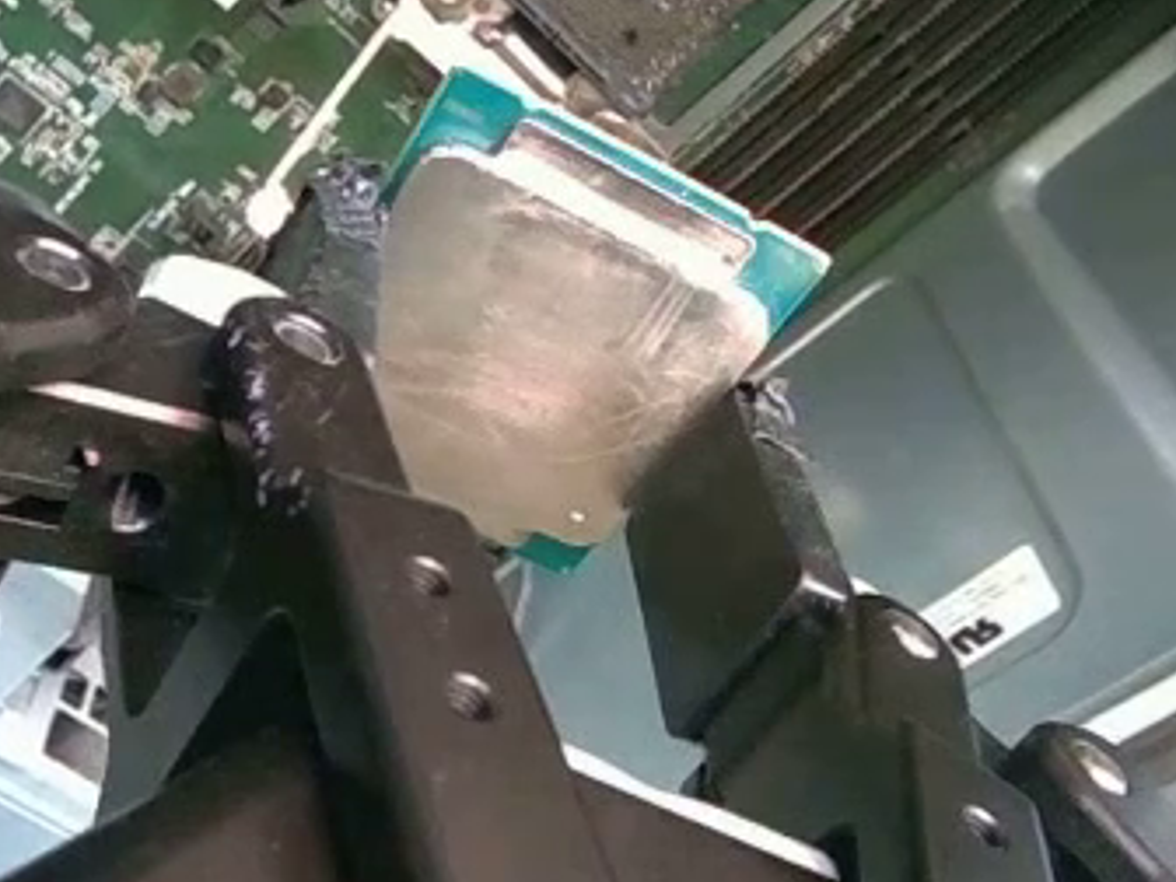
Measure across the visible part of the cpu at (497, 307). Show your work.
Actual span ≈ 3.8 cm
Edges: (380, 242), (691, 416)
Span in pixels = √((691 − 380)² + (416 − 242)²) = 356 px
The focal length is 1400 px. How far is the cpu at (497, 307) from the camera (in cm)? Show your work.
Distance = focal length × actual span / span in pixels = 1400 × 3.8 / 356 = 14.9 cm
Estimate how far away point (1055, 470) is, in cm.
24.2
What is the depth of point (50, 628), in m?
0.278
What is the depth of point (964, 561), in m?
0.246
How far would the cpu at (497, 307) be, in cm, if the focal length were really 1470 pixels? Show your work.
Distance = focal length × actual span / span in pixels = 1470 × 3.8 / 356 = 15.7 cm
